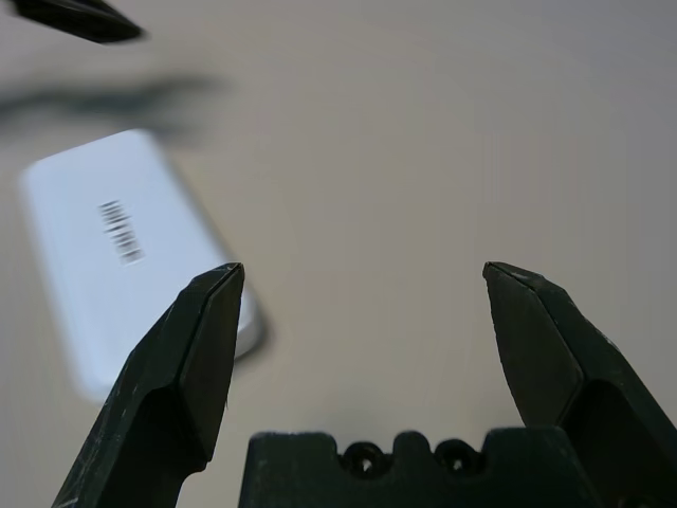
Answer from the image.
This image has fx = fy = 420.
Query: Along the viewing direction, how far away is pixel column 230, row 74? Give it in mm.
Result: Pixel column 230, row 74 has a depth from the camera of 403 mm.
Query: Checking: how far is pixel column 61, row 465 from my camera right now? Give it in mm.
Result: Looking through the camera, pixel column 61, row 465 is about 185 mm away.
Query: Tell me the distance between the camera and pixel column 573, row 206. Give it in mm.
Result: The camera depth at pixel column 573, row 206 is 291 mm.
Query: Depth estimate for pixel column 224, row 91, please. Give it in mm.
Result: The z-distance from the camera to pixel column 224, row 91 is 383 mm.
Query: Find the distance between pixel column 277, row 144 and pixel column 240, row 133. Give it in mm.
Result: The distance of pixel column 277, row 144 from pixel column 240, row 133 is about 35 mm.
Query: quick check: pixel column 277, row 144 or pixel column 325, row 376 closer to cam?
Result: Of pixel column 325, row 376 and pixel column 277, row 144, the one nearer the lens is pixel column 325, row 376.
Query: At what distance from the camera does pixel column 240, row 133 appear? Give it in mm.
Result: From where the picture was taken, pixel column 240, row 133 is about 342 mm away.
